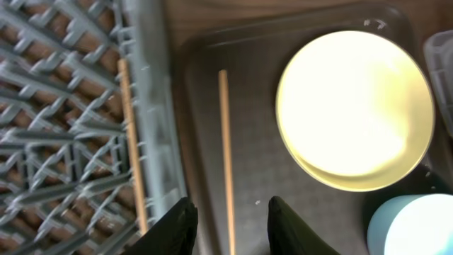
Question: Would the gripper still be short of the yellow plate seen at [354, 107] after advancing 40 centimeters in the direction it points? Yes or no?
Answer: No

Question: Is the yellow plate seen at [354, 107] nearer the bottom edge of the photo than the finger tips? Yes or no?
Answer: No.

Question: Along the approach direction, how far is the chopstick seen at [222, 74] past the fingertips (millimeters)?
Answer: Measured along the approach axis, the fingertips are short of the chopstick seen at [222, 74] by 205 millimeters.

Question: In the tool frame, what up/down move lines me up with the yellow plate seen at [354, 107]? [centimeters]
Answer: In gripper coordinates, the vertical correction needed to align with the yellow plate seen at [354, 107] is 2.8 centimeters down.

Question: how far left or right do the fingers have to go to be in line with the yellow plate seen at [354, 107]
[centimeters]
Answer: I need to move sideways to line up with the yellow plate seen at [354, 107], and the move is 15.5 centimeters to the right.

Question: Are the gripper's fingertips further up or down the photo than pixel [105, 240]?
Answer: The gripper's fingertips are further up in the photo.

